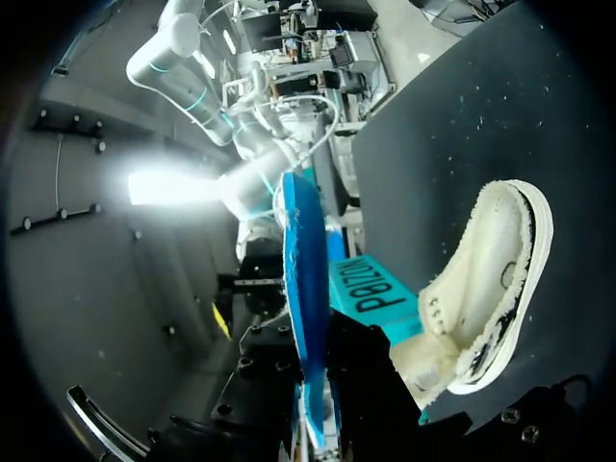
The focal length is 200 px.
Estimate depth: point (141, 277). Answer in feet. Round it.
7

Estimate depth: point (158, 142). Answer in feet. Round it.
7

Estimate depth: point (263, 266). Answer in feet. Round it.
1

Estimate depth: point (183, 146). Answer in feet. Round it.
9

